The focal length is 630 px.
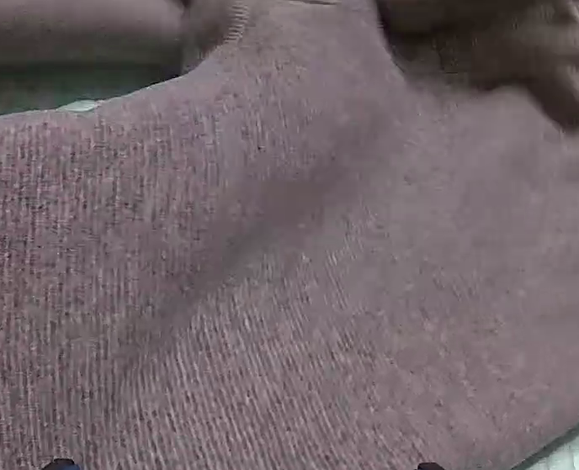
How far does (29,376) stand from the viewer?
134 millimetres

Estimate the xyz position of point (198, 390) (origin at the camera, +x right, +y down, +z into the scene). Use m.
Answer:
(-0.024, 0.040, 0.158)

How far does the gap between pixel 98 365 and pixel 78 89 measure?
12.0 cm

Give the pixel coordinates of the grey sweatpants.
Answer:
(171, 219)

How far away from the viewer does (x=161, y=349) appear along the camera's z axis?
15.7cm

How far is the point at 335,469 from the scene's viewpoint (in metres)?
0.160

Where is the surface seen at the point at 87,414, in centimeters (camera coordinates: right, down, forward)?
(-4.8, 4.2, 13.9)

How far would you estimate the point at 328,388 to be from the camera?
6.91 inches

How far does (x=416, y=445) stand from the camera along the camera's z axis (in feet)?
0.571

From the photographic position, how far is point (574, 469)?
0.726 ft

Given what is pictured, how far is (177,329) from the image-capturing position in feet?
0.530

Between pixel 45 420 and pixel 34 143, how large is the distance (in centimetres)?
6.8

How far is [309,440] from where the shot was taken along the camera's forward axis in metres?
0.163
